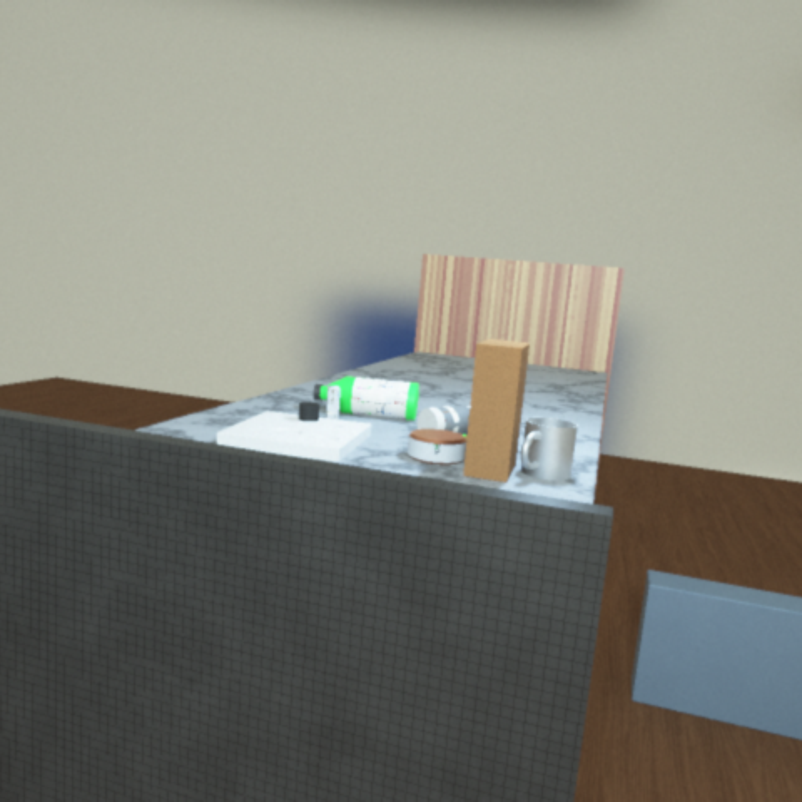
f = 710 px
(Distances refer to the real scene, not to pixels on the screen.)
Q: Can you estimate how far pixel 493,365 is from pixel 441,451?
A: 15.2 centimetres
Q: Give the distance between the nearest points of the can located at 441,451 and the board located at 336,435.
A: 7.9 centimetres
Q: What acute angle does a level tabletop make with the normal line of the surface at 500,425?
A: 0 degrees
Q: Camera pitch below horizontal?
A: 10 degrees
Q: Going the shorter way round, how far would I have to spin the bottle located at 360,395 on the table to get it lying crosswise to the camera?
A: 7 degrees
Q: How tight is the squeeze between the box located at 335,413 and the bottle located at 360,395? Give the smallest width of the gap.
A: 5.8 centimetres
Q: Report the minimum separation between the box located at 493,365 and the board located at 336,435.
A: 17.0 centimetres
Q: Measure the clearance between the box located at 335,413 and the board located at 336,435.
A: 3.1 centimetres
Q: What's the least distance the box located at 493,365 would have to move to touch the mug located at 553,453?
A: 0.8 centimetres
